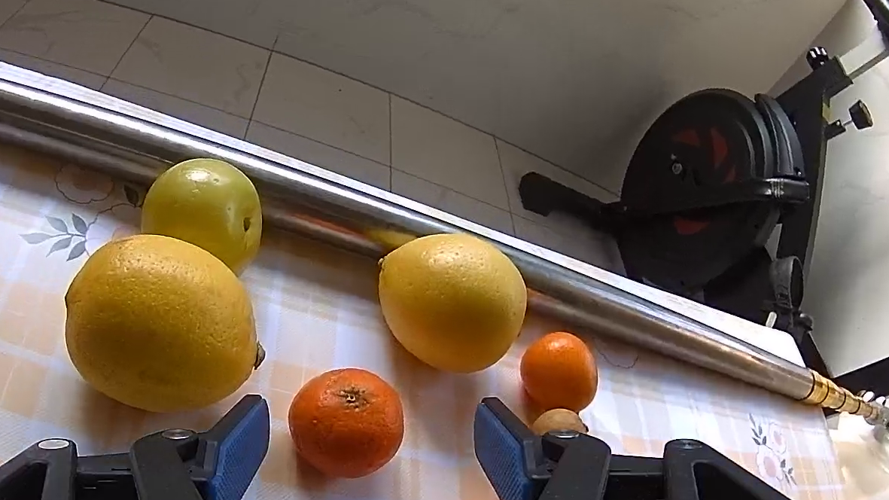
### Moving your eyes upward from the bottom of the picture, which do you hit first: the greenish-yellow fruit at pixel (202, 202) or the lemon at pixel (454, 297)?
the lemon

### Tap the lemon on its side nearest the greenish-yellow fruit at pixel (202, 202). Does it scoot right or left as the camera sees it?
right

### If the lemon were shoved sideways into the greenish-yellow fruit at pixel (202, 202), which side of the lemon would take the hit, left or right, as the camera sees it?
left

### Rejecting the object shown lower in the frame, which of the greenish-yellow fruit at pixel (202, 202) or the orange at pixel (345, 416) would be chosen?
the greenish-yellow fruit

